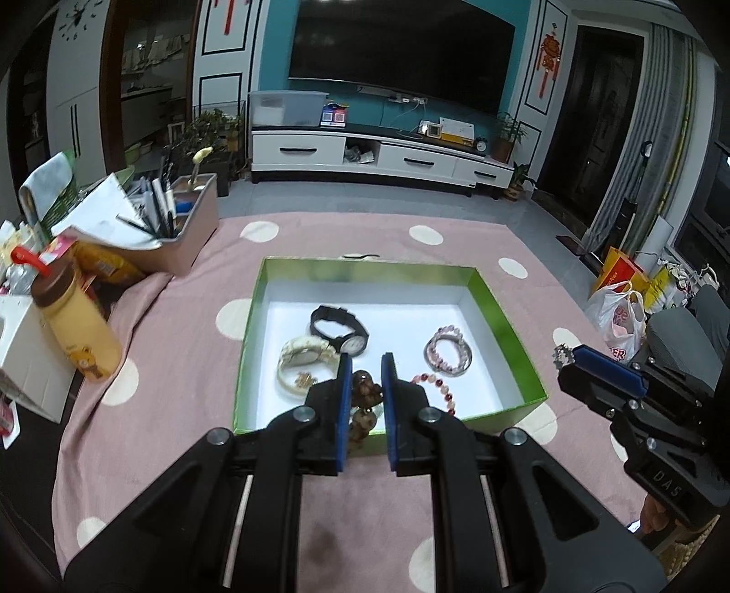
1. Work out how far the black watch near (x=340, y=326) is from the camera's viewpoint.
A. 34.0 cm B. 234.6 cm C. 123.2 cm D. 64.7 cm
A
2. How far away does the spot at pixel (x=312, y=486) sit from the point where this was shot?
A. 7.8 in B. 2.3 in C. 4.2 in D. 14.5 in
A
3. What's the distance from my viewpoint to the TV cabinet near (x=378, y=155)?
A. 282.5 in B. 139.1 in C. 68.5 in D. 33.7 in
C
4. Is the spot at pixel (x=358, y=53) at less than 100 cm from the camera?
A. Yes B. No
B
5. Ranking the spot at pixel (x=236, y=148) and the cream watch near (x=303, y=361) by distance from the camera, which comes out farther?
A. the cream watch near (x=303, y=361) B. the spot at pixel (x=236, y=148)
B
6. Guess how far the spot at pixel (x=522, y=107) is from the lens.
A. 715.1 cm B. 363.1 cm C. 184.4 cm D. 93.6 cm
C
